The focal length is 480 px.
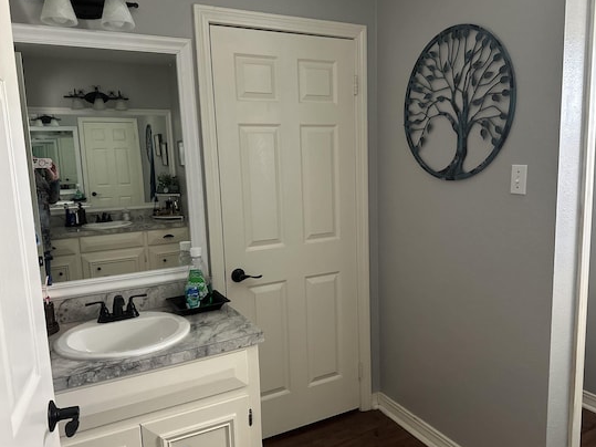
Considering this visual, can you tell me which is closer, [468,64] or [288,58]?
[468,64]

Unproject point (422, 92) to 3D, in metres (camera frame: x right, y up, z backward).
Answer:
(0.58, 0.60, -2.18)

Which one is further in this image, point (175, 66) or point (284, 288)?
point (284, 288)

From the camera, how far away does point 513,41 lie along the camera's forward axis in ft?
5.69

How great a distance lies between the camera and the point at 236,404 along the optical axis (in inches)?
64.1

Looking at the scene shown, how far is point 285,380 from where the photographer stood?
2454mm

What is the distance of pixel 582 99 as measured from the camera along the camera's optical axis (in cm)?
163

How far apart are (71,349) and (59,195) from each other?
640 millimetres

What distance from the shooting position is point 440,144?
6.87 ft

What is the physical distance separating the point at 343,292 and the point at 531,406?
3.46 ft

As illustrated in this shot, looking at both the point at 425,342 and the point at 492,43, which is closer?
the point at 492,43

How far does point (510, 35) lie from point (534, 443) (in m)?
1.54

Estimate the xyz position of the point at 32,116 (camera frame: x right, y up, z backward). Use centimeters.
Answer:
(-100, 40, -183)

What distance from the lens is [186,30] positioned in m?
2.05

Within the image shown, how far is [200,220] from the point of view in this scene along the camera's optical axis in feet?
7.05

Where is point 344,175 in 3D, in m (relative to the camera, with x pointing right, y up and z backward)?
(0.24, 0.25, -2.47)

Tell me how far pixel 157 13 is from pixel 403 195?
1.38 metres

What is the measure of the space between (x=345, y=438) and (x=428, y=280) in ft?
3.04

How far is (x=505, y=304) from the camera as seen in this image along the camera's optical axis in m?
1.86

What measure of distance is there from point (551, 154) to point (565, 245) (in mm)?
328

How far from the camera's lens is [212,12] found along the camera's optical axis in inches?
81.7
